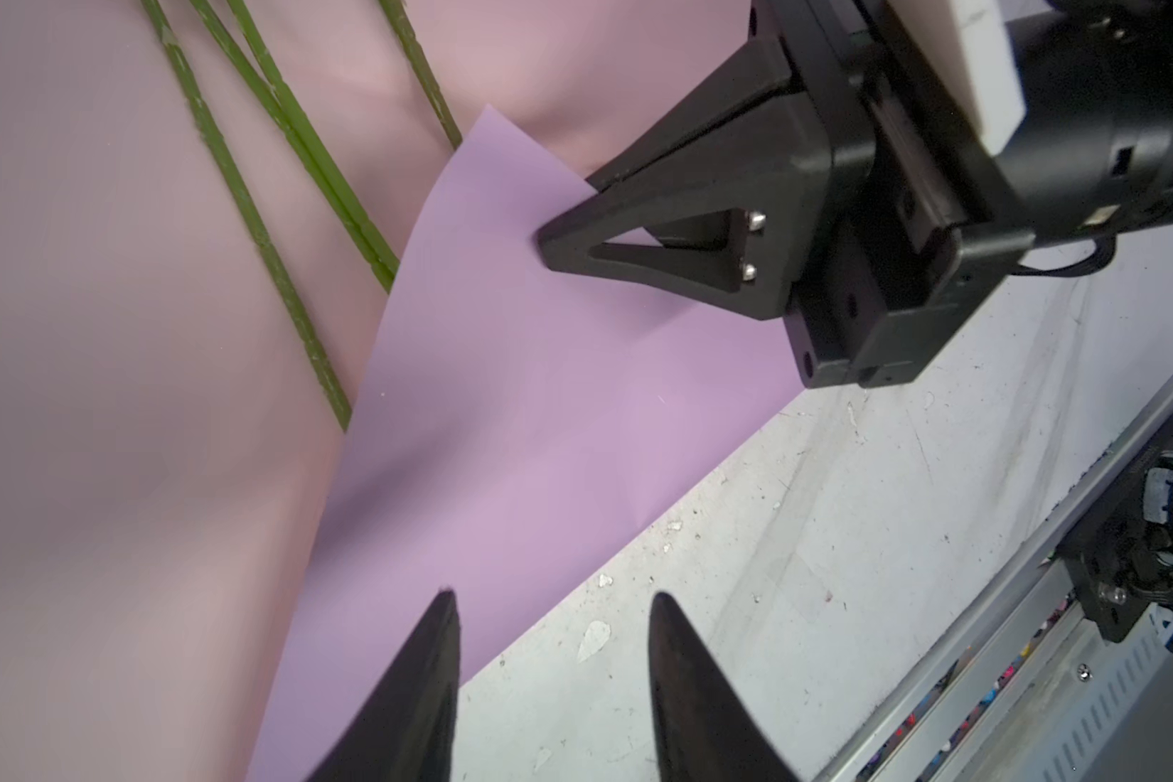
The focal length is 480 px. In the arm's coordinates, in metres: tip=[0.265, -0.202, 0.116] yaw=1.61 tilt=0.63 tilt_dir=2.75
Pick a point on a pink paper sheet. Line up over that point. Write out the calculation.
Pink paper sheet: pixel (74, 299)
Spot straight below the gripper: (480, 515)
Error right in the picture ≈ -0.132 m
Error up in the picture ≈ 0.072 m
Picture right, in the arm's axes = (cos(yaw), sin(yaw)) = (cos(1.61), sin(1.61)) = (-0.039, 0.999)
Picture up, in the arm's axes = (-sin(yaw), cos(yaw)) = (-0.999, -0.039)
Move = error right * picture right + error up * picture up = -0.132 * (-0.039, 0.999) + 0.072 * (-0.999, -0.039) = (-0.067, -0.135) m
New position = tip + move = (0.265, -0.202) + (-0.067, -0.135) = (0.198, -0.337) m
Length of the move = sqrt((-0.067)^2 + (-0.135)^2) = 0.151 m
Lined up already (within 0.02 m)? 0.151 >= 0.02, so no
